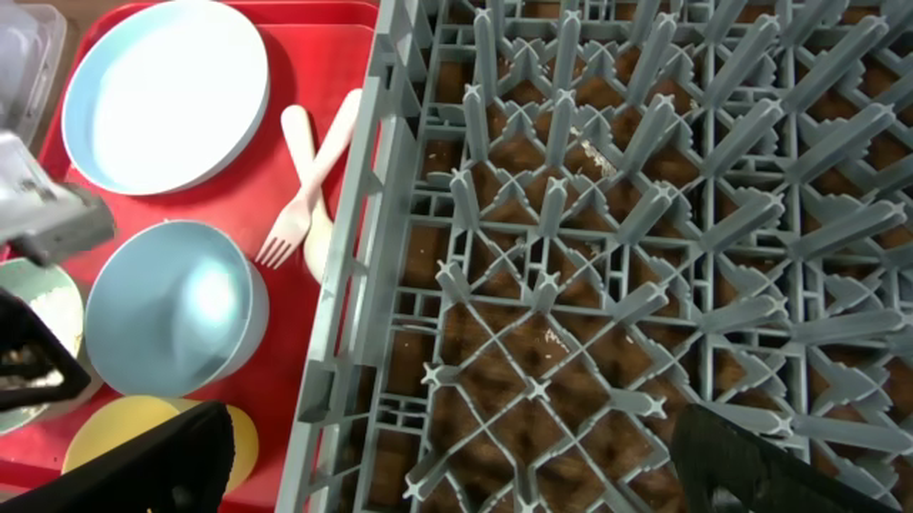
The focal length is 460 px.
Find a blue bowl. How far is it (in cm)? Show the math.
Position in the image: (179, 299)
Edge pixels: (134, 235), (208, 382)
Size in pixels = √((208 - 134)² + (382 - 235)²) = 165 px
True size ≈ 11.2 cm
Depth = focal length × true size / size in pixels = 460 × 11.2 / 165 = 31.2 cm
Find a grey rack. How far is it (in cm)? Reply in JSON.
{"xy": [801, 308], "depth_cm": 27.9}
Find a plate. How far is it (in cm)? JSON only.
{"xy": [166, 99], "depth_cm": 40.0}
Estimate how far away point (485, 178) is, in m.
0.332
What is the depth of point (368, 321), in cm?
27.4
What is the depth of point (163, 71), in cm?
40.8
